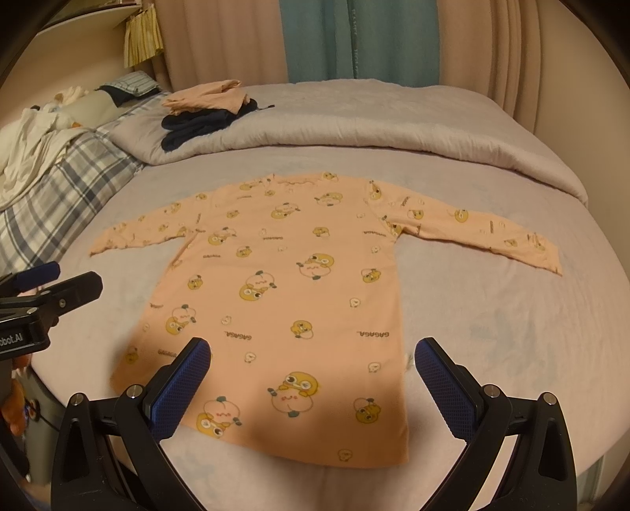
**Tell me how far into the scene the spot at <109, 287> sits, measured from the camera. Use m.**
Roughly 0.327 m from the viewpoint.

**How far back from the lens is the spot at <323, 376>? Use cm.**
Close to 21.9 cm.

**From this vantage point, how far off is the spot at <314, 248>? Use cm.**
Roughly 33.2 cm.

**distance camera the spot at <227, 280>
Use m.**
It's 0.311 m away.

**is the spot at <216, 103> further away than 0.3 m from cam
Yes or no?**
yes

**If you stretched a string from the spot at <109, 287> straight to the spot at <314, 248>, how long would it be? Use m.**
~0.380 m

